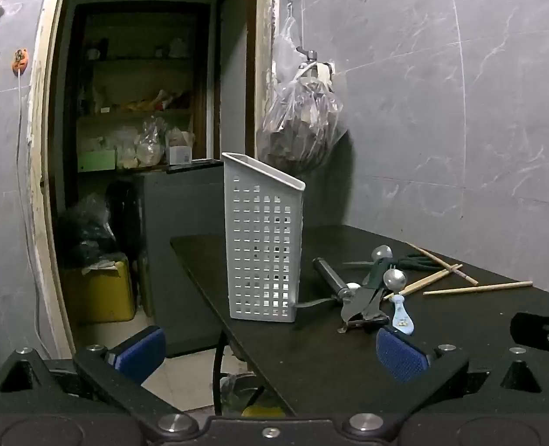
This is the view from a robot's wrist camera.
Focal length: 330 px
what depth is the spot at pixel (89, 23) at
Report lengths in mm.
1698
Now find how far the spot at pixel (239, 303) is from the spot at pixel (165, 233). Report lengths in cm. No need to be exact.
106
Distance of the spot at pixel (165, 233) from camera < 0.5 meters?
no
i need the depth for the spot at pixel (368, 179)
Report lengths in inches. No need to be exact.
32
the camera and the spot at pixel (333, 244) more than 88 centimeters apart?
no
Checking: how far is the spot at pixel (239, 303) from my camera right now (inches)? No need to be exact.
13
